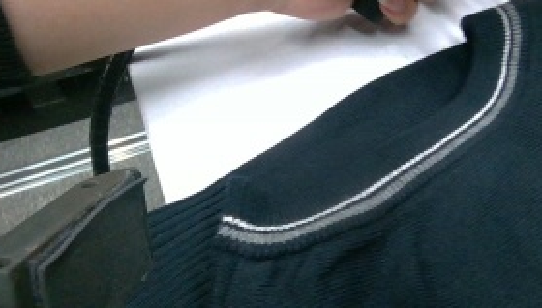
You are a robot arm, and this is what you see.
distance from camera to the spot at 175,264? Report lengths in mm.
Approximately 150 millimeters.
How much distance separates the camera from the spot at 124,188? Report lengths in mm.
Approximately 86 millimeters.
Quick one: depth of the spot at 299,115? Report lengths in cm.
Approximately 21.4 centimeters.
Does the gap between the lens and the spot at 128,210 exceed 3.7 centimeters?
Yes.
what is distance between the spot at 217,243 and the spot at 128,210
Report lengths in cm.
Approximately 5.4 centimeters.
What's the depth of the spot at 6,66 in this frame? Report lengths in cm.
Approximately 18.9 centimeters.
